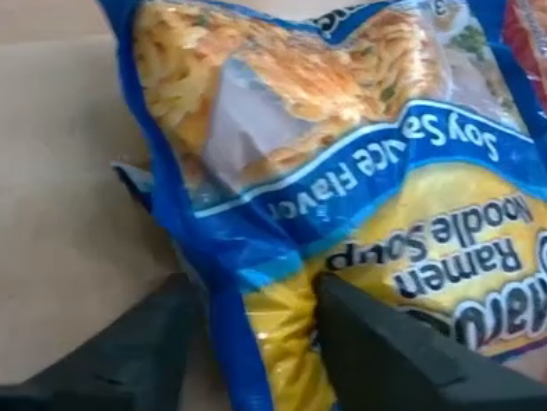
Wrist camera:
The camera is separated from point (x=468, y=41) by 14 centimetres.
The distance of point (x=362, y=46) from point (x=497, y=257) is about 6 centimetres.
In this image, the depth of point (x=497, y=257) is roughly 11 centimetres.
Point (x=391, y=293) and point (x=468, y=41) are 8 centimetres apart.
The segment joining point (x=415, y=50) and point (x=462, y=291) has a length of 6 centimetres.
